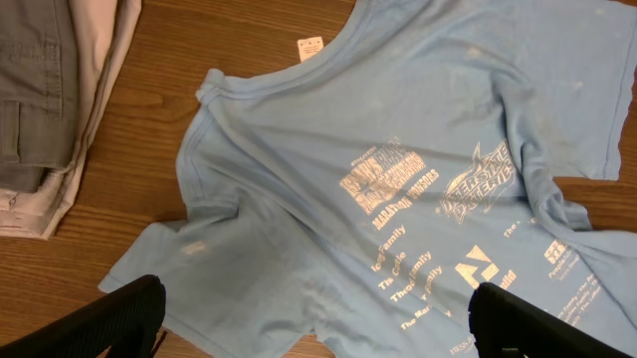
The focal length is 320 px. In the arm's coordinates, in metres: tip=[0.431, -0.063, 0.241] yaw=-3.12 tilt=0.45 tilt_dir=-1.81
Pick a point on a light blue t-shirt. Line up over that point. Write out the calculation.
Light blue t-shirt: at (372, 158)
Spot straight below the gripper: (290, 207)
Gap right in the image ≈ 0.086 m
Gap up in the image ≈ 0.051 m
Image right, in the arm's axes = (cos(yaw), sin(yaw)) = (cos(-3.12), sin(-3.12)) = (-1.000, -0.022)
Image up, in the arm's axes = (-sin(yaw), cos(yaw)) = (0.022, -1.000)
Move = gap right × image right + gap up × image up = 0.086 × (-1.000, -0.022) + 0.051 × (0.022, -1.000) = (-0.085, -0.053) m
Goal = tip + move = (0.431, -0.063) + (-0.085, -0.053) = (0.346, -0.116) m
Distance to move = √((-0.085)² + (-0.053)²) = 0.100 m
Lined up to begin with (within 0.02 m)? 0.100 ≥ 0.02, so no
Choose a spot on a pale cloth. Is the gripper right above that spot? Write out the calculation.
Pale cloth: at (105, 21)
Spot straight below the gripper: (290, 207)
Gap right in the image ≈ -0.164 m
Gap up in the image ≈ 0.168 m
Image right, in the arm's axes = (cos(yaw), sin(yaw)) = (cos(-3.12), sin(-3.12)) = (-1.000, -0.022)
Image up, in the arm's axes = (-sin(yaw), cos(yaw)) = (0.022, -1.000)
Move = gap right × image right + gap up × image up = -0.164 × (-1.000, -0.022) + 0.168 × (0.022, -1.000) = (0.168, -0.164) m
Goal = tip + move = (0.431, -0.063) + (0.168, -0.164) = (0.599, -0.227) m
Distance to move = √(0.168² + (-0.164)²) = 0.235 m
Lined up (within 0.02 m)? 0.235 ≥ 0.02, so no
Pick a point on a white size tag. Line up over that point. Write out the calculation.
White size tag: at (311, 45)
Spot straight below the gripper: (290, 207)
Gap right in the image ≈ 0.020 m
Gap up in the image ≈ 0.168 m
Image right, in the arm's axes = (cos(yaw), sin(yaw)) = (cos(-3.12), sin(-3.12)) = (-1.000, -0.022)
Image up, in the arm's axes = (-sin(yaw), cos(yaw)) = (0.022, -1.000)
Move = gap right × image right + gap up × image up = 0.020 × (-1.000, -0.022) + 0.168 × (0.022, -1.000) = (-0.016, -0.168) m
Goal = tip + move = (0.431, -0.063) + (-0.016, -0.168) = (0.415, -0.231) m
Distance to move = √((-0.016)² + (-0.168)²) = 0.169 m
Lined up to begin with (within 0.02 m)? 0.169 ≥ 0.02, so no
